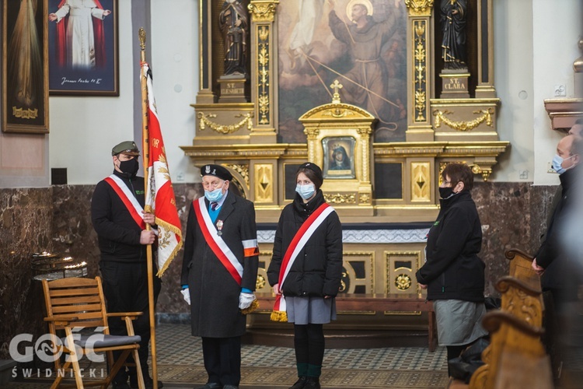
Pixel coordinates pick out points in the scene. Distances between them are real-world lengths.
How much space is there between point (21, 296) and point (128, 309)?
1.26 m

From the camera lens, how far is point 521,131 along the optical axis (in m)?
9.68

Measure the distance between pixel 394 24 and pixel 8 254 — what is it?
16.0 feet

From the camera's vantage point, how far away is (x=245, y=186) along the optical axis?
400 inches

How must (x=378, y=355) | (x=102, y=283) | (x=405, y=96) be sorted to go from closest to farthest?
(x=102, y=283) → (x=378, y=355) → (x=405, y=96)

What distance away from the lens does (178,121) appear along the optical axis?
34.4ft

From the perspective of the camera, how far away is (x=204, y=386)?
6242mm

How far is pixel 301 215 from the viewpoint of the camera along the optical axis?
6473 mm

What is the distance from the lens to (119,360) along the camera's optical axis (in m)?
6.08

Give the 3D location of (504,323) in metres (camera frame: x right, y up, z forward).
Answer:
(0.85, -0.51, 3.58)

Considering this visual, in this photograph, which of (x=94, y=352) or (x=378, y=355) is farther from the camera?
(x=378, y=355)

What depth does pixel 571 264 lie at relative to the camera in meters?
3.46

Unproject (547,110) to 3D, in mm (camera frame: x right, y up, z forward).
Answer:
(2513, 827, 8789)

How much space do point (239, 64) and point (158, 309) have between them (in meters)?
3.01

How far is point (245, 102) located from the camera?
1020cm

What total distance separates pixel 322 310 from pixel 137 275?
144cm

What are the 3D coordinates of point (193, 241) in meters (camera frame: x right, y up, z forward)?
(-0.70, -0.33, 6.34)

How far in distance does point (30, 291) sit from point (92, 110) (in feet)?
10.2

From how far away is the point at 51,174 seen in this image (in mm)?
9938

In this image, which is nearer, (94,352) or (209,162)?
(94,352)

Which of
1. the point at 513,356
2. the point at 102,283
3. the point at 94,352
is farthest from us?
the point at 102,283

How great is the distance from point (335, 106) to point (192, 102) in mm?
1799
